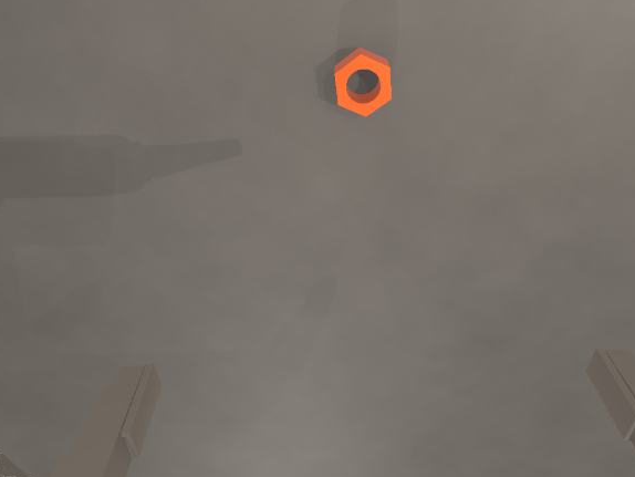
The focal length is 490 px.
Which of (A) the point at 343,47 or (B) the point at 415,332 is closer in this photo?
(A) the point at 343,47

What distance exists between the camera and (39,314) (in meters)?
0.341

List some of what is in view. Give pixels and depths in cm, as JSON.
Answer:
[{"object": "nut", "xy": [371, 97], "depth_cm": 23.7}]

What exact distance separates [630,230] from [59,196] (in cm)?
33.8

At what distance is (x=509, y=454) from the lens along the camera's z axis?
0.425m

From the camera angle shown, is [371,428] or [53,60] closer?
[53,60]

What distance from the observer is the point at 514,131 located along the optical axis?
25.3 centimetres

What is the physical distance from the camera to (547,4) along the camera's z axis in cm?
21.9

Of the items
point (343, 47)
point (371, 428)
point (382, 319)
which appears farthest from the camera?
point (371, 428)

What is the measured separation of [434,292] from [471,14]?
169mm

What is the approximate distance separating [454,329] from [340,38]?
0.688ft

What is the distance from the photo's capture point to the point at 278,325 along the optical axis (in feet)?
1.117

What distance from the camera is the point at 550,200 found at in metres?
0.277

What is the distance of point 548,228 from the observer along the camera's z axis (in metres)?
0.288

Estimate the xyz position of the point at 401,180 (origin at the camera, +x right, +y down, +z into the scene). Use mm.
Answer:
(47, -32, 272)

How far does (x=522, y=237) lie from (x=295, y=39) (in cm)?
17.5

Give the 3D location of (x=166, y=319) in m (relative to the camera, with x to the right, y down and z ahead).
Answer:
(-0.105, 0.056, 0.340)

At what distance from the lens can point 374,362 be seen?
36.0 centimetres
